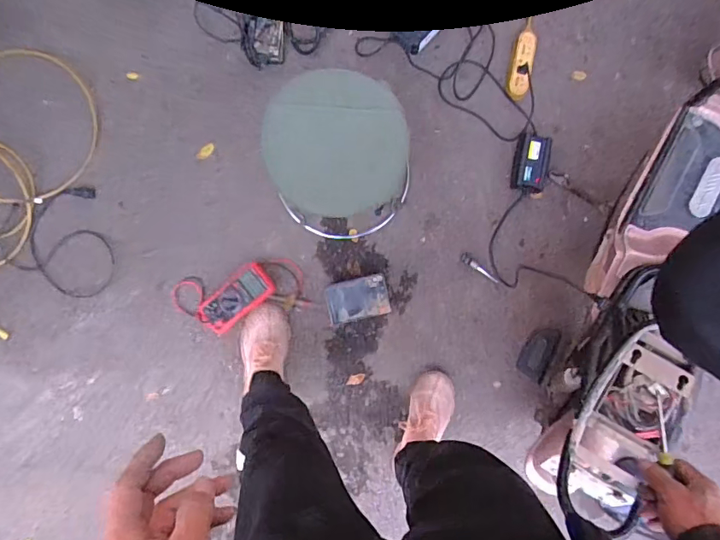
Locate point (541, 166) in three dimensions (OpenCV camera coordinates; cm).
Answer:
(45.8, -26.2, 116.8)

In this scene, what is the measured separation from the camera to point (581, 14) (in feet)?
3.817

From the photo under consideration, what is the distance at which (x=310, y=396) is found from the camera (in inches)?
49.08

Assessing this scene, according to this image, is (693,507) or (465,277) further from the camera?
(465,277)

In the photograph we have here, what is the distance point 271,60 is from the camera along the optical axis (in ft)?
3.998

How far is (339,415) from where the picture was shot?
125.6 cm

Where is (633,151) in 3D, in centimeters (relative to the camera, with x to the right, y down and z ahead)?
(71.0, -30.7, 117.8)

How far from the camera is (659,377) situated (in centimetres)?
79.6

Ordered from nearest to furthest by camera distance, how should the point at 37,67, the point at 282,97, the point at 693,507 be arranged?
the point at 693,507, the point at 282,97, the point at 37,67

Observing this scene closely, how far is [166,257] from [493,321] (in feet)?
2.812

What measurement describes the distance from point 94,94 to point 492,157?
3.258 feet

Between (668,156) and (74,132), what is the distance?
1.368 m

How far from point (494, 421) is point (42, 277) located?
119.6 cm

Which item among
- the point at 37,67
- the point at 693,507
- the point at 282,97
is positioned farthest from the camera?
the point at 37,67

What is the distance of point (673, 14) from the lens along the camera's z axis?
1178 millimetres

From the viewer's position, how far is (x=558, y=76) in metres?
1.199

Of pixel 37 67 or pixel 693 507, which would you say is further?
pixel 37 67

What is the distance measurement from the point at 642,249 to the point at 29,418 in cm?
149.7

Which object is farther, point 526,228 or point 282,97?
point 526,228

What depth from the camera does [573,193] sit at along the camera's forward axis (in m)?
1.199

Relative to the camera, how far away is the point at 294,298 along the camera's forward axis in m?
1.234

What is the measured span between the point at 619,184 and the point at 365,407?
0.877 meters

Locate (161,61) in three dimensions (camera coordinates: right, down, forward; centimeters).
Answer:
(-49.1, -52.1, 125.3)
